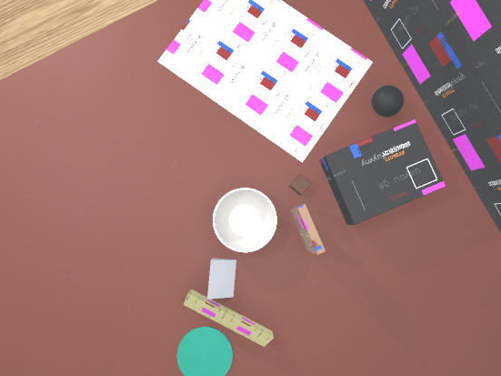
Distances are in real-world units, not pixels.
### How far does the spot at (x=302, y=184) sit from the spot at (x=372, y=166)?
4.3 inches

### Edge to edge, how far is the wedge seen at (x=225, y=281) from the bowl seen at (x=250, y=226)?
0.9 inches

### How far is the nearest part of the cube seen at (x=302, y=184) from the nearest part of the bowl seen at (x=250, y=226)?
1.7 inches

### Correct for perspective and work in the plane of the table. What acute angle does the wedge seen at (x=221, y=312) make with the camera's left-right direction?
27°

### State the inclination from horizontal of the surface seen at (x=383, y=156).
0°

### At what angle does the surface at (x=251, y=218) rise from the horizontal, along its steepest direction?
0°

